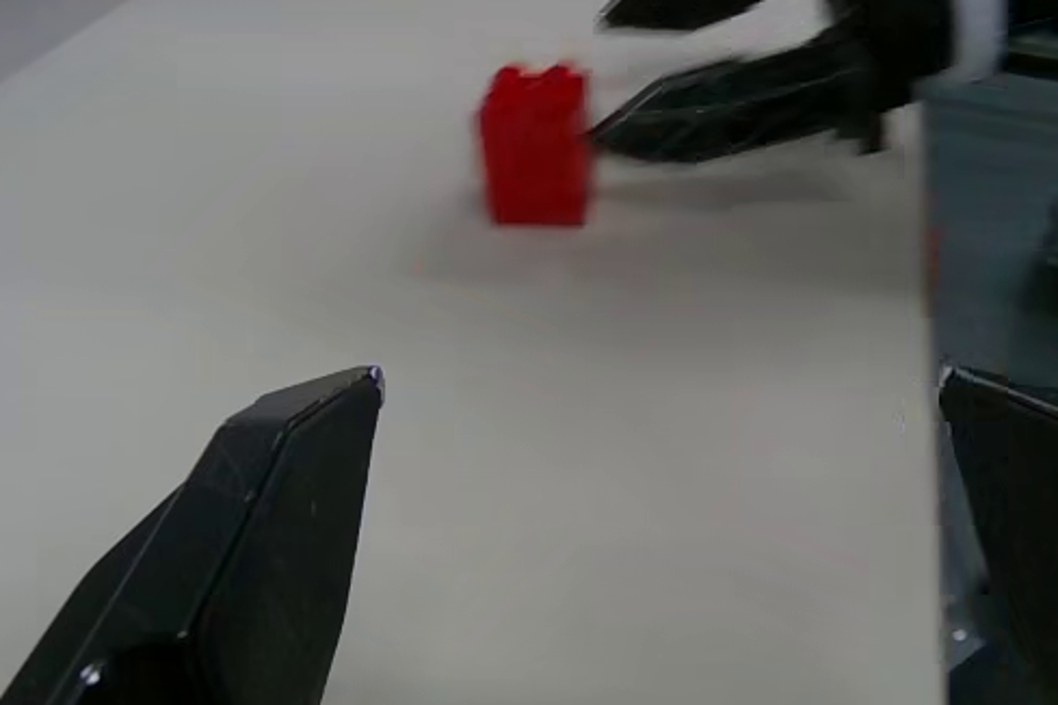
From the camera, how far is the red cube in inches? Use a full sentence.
The range from the camera to the red cube is 9.9 inches.
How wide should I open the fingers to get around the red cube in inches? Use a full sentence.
A grasp on the red cube requires a jaw opening of about 1.3 inches.
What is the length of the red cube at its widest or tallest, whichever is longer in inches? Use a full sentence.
Tip to tip, the red cube measures about 1.9 inches.
